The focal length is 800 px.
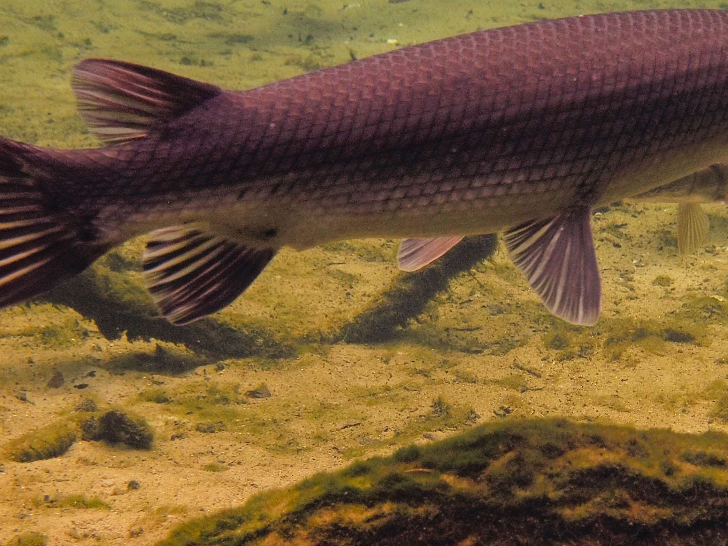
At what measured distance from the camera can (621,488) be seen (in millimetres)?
2681

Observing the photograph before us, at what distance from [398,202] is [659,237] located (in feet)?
17.5

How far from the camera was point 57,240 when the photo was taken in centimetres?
258

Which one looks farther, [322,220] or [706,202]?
[706,202]

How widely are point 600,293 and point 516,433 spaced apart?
0.67 metres

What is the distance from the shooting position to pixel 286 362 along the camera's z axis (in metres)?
5.59

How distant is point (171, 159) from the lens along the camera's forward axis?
2.63 metres

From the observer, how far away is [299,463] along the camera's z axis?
4085 mm

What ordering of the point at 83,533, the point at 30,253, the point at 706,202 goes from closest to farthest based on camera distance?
the point at 30,253 < the point at 83,533 < the point at 706,202

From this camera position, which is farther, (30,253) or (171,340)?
(171,340)

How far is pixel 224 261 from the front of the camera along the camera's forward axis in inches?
110

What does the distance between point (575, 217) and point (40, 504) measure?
8.56 ft

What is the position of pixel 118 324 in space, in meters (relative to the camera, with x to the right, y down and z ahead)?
(-1.56, 0.38, 5.71)

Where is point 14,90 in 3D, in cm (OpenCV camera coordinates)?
(-358, -184, 983)

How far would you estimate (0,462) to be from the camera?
13.7 feet

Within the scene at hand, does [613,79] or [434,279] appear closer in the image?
[613,79]

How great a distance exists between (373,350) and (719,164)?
2.62 meters

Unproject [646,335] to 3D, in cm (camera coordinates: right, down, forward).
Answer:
(202, 43, 546)

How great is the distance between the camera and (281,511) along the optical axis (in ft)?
8.84

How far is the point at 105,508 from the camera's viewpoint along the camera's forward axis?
3.66m

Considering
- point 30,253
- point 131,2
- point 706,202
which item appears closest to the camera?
point 30,253

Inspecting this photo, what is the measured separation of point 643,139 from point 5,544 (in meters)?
2.92

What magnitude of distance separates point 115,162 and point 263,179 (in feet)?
1.36
